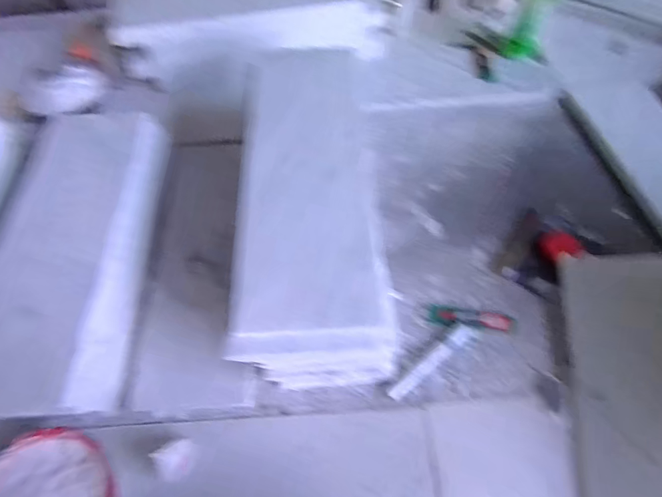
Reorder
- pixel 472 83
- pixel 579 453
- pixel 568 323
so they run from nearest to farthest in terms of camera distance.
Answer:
pixel 579 453, pixel 568 323, pixel 472 83

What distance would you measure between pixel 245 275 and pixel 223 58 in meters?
0.616

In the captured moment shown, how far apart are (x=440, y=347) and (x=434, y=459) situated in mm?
138

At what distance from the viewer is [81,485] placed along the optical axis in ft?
1.427

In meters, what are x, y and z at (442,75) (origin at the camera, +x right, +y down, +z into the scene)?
(0.228, -0.352, 0.826)

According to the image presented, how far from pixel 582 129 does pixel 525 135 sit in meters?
0.111

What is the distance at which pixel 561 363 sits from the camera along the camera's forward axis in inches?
21.07

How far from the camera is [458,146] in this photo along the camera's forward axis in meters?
0.748

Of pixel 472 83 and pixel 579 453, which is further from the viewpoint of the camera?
pixel 472 83

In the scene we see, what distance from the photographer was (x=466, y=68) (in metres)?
0.851

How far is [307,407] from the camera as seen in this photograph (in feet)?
1.683

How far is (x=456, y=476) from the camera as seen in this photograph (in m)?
0.468

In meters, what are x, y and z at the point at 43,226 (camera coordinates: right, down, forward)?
(-0.366, -0.029, 0.516)

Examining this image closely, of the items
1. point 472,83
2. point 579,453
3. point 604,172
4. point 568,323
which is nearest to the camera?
point 579,453

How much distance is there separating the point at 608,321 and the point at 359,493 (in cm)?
39.2

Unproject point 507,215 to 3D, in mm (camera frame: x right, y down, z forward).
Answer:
(292, -55, 668)

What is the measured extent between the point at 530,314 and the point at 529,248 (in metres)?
0.108

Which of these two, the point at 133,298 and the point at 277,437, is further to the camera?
the point at 133,298

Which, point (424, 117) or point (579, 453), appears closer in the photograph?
point (579, 453)

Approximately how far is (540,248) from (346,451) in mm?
416

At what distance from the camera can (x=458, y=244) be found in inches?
24.71

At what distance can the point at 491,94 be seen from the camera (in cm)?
81.4

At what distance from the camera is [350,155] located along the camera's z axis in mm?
513
